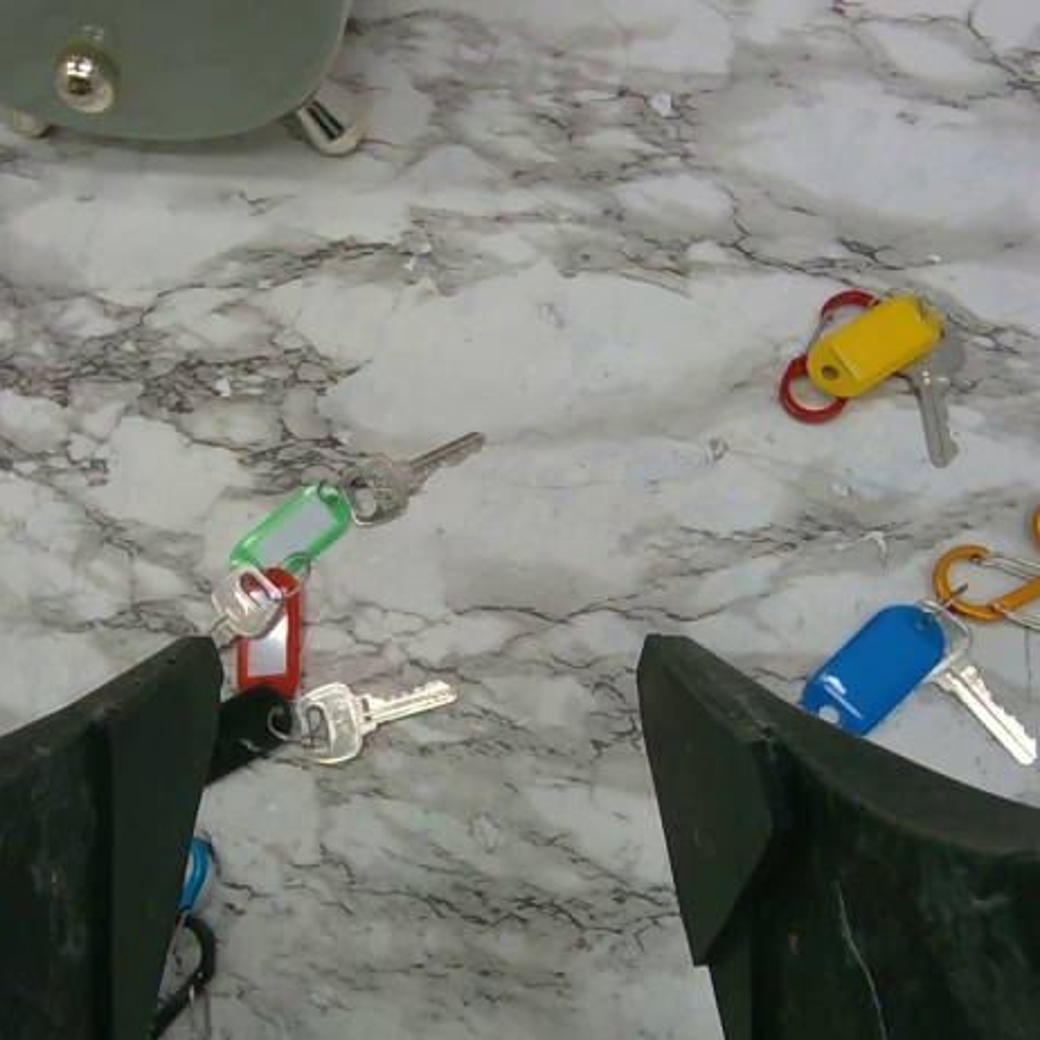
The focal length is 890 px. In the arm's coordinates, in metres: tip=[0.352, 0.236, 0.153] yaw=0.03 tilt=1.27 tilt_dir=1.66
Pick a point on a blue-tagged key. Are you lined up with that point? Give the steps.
Blue-tagged key: pixel (901, 642)
Going straight down, the gripper lands at: (525, 767)
Error right in the image: about 0.114 m
Error up in the image: about 0.032 m
Image right, in the arm's axes = (cos(yaw), sin(yaw)) = (cos(0.03), sin(0.03)) = (1.000, 0.030)
Image up, in the arm's axes = (-sin(yaw), cos(yaw)) = (-0.030, 1.000)
Move = error right * image right + error up * image up = 0.114 * (1.000, 0.030) + 0.032 * (-0.030, 1.000) = (0.113, 0.035) m
Target = tip + move = (0.352, 0.236) + (0.113, 0.035) = (0.465, 0.271) m
Length of the move = sqrt(0.113^2 + 0.035^2) = 0.118 m
Lined up (within 0.02 m)? 0.118 >= 0.02, so no
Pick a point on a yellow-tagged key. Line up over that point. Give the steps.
Yellow-tagged key: pixel (897, 332)
Going straight down, the gripper lands at: (525, 767)
Error right in the image: about 0.128 m
Error up in the image: about 0.132 m
Image right, in the arm's axes = (cos(yaw), sin(yaw)) = (cos(0.03), sin(0.03)) = (1.000, 0.030)
Image up, in the arm's axes = (-sin(yaw), cos(yaw)) = (-0.030, 1.000)
Move = error right * image right + error up * image up = 0.128 * (1.000, 0.030) + 0.132 * (-0.030, 1.000) = (0.124, 0.136) m
Target = tip + move = (0.352, 0.236) + (0.124, 0.136) = (0.476, 0.372) m
Length of the move = sqrt(0.124^2 + 0.136^2) = 0.184 m
Lined up to begin with (within 0.02 m)? 0.184 >= 0.02, so no
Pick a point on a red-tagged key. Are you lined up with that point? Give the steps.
Red-tagged key: pixel (271, 662)
Going straight down, the gripper lands at: (525, 767)
Error right in the image: about -0.084 m
Error up in the image: about 0.038 m
Image right, in the arm's axes = (cos(yaw), sin(yaw)) = (cos(0.03), sin(0.03)) = (1.000, 0.030)
Image up, in the arm's axes = (-sin(yaw), cos(yaw)) = (-0.030, 1.000)
Move = error right * image right + error up * image up = -0.084 * (1.000, 0.030) + 0.038 * (-0.030, 1.000) = (-0.085, 0.035) m
Target = tip + move = (0.352, 0.236) + (-0.085, 0.035) = (0.267, 0.271) m
Length of the move = sqrt((-0.085)^2 + 0.035^2) = 0.092 m
Lined up (within 0.02 m)? 0.092 >= 0.02, so no
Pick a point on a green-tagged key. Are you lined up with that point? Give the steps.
Green-tagged key: pixel (311, 518)
Going straight down, the gripper lands at: (525, 767)
Error right in the image: about -0.072 m
Error up in the image: about 0.088 m
Image right, in the arm's axes = (cos(yaw), sin(yaw)) = (cos(0.03), sin(0.03)) = (1.000, 0.030)
Image up, in the arm's axes = (-sin(yaw), cos(yaw)) = (-0.030, 1.000)
Move = error right * image right + error up * image up = -0.072 * (1.000, 0.030) + 0.088 * (-0.030, 1.000) = (-0.075, 0.086) m
Target = tip + move = (0.352, 0.236) + (-0.075, 0.086) = (0.277, 0.322) m
Length of the move = sqrt((-0.075)^2 + 0.086^2) = 0.114 m
Lined up (within 0.02 m)? 0.114 >= 0.02, so no
